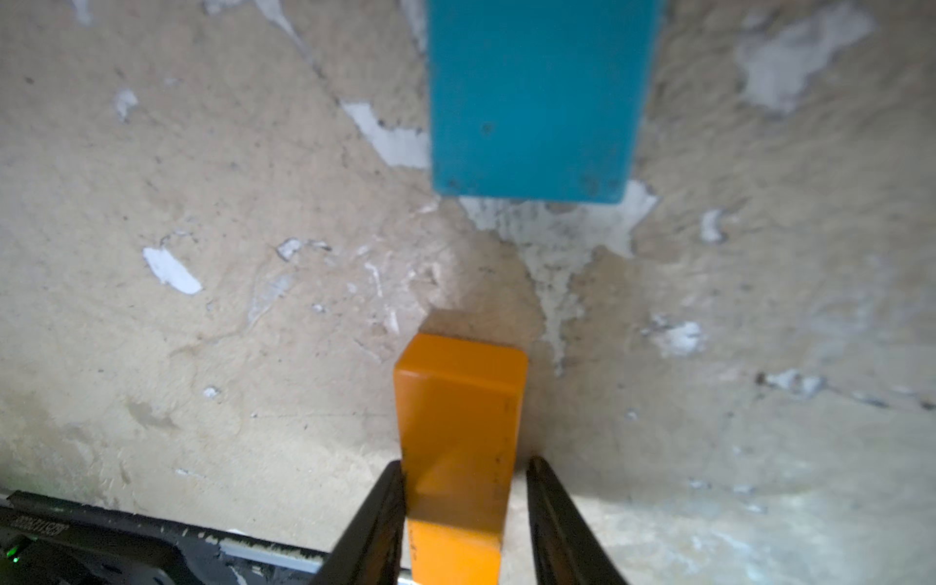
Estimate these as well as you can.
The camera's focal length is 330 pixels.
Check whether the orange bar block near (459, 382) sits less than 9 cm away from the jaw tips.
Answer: yes
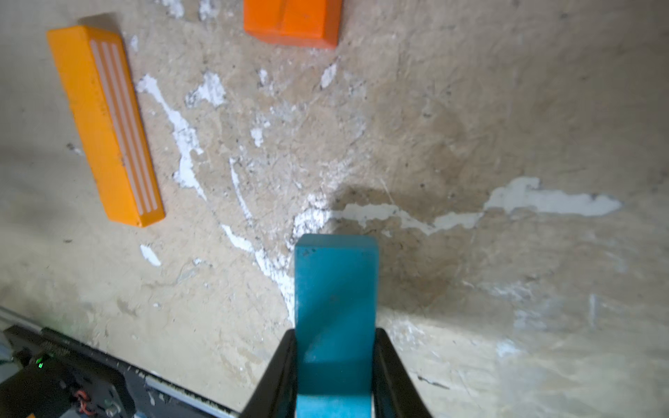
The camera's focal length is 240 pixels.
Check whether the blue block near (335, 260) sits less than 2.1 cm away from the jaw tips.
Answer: no
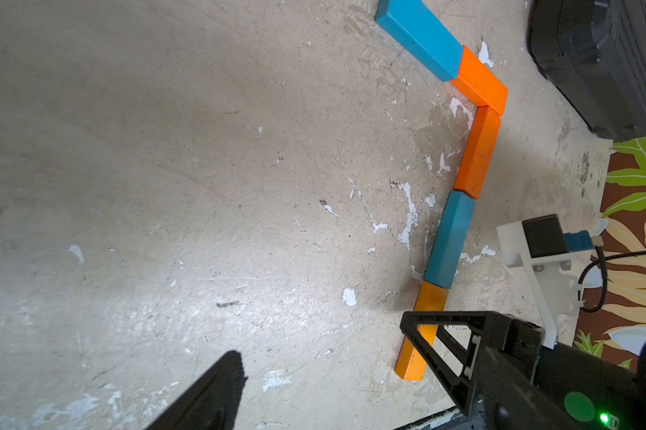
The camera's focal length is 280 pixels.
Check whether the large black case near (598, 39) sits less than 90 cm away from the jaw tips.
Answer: yes
